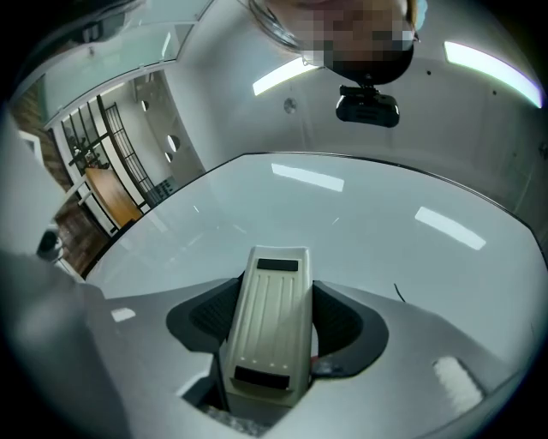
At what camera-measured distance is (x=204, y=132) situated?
1.88 m

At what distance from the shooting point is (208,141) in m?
1.99

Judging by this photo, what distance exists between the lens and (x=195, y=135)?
6.082 ft

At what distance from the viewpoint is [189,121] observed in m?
1.68
